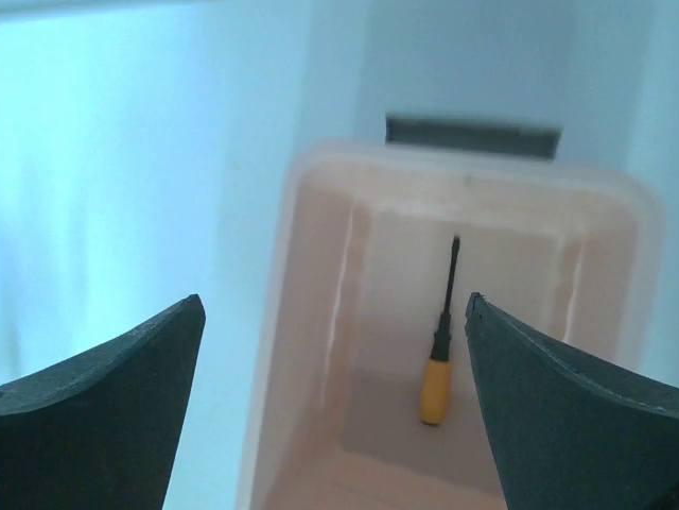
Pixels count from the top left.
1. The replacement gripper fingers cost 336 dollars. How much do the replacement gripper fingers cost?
The replacement gripper fingers cost 336 dollars.
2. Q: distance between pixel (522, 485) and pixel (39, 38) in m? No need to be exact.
About 0.66 m
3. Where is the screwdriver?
inside the pale bin
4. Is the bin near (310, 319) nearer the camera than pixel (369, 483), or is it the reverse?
The bin near (310, 319)
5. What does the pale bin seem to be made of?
It seems to be made of plastic.
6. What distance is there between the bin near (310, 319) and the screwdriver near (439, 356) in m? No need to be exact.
About 0.12 m
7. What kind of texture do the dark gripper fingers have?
a fine, grainy matte texture
